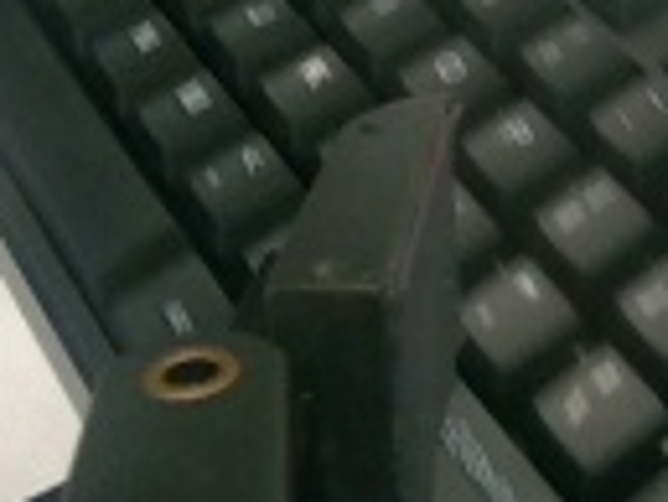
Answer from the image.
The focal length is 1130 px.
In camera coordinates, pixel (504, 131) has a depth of 17.8 cm.
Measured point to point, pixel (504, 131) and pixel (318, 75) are 3.5 cm apart.
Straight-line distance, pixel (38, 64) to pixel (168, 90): 2.7 cm.
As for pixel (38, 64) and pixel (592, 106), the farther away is pixel (38, 64).
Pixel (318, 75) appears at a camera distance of 19.3 cm.
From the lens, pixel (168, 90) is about 20.0 cm away.
